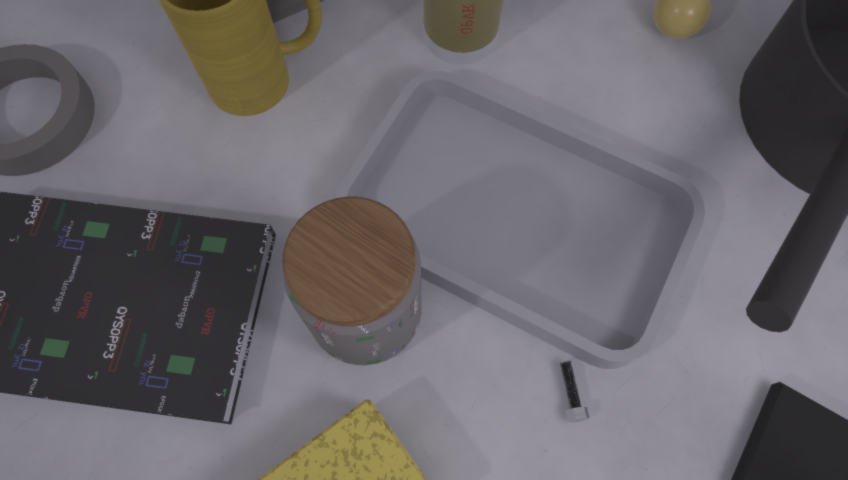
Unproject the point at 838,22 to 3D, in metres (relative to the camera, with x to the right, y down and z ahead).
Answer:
(0.337, -0.177, 0.524)

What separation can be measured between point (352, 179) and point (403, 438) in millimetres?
180

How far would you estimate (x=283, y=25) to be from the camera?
0.54m

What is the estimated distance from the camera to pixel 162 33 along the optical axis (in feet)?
1.75

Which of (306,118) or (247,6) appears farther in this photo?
(306,118)

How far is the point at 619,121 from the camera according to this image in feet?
1.65

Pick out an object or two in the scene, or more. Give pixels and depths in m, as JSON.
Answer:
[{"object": "bolt", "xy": [572, 395], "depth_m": 0.416}, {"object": "jar", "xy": [354, 279], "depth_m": 0.339}]

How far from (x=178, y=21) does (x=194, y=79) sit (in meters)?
0.11

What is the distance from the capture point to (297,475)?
1.222 feet

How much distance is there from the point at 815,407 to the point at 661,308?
11.1cm

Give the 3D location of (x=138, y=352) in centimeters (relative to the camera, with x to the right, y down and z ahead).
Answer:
(-18.4, 7.3, 41.5)

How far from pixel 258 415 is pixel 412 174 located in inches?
7.92

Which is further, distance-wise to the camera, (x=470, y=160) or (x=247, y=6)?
(x=470, y=160)

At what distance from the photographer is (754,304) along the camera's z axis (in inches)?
12.87

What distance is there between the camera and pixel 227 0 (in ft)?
1.55

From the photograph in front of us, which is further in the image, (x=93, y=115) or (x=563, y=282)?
(x=93, y=115)

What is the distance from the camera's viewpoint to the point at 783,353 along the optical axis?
0.43m

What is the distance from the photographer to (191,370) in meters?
0.41
